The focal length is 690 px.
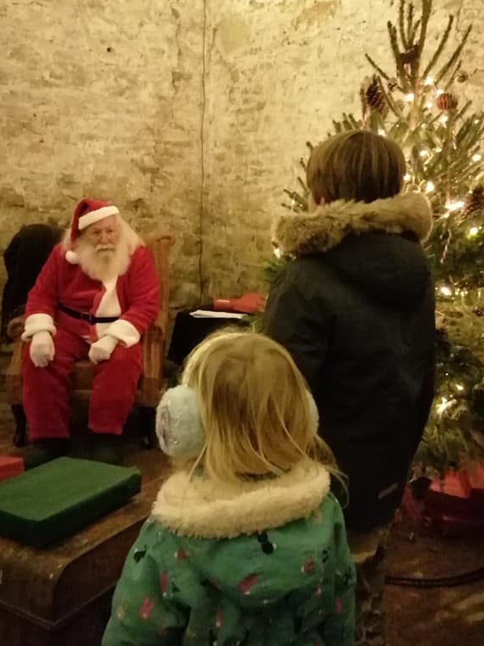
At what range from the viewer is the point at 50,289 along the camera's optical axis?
12.6 feet

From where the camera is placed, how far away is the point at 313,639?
133 centimetres

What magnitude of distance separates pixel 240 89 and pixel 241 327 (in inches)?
101

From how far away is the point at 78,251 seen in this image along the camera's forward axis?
3.82 meters

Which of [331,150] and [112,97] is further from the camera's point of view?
[112,97]

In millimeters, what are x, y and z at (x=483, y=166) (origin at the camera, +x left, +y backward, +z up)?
(-1160, -3281, 751)

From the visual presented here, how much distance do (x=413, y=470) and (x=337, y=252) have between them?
1886 millimetres

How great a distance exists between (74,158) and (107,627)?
4492 millimetres

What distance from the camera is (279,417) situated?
1.23 metres

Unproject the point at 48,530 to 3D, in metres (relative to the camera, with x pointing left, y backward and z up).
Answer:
(0.55, -1.96, -0.59)

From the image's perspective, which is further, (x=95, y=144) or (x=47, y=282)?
(x=95, y=144)

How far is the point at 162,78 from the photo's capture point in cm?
559

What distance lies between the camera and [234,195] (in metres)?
5.77

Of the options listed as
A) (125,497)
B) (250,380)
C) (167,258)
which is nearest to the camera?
(250,380)

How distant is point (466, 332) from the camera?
2.96m

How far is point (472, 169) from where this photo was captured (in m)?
3.17

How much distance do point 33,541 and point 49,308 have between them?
2031mm

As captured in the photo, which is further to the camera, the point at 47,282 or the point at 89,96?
the point at 89,96

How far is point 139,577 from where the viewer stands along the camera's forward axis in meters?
1.21

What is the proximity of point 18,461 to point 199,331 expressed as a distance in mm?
2157

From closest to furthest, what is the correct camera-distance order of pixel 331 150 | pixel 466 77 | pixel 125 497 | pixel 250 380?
pixel 250 380 → pixel 331 150 → pixel 125 497 → pixel 466 77

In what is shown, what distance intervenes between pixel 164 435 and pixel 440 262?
6.99 ft

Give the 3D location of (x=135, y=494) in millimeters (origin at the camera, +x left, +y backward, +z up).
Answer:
(358, -2317, -574)
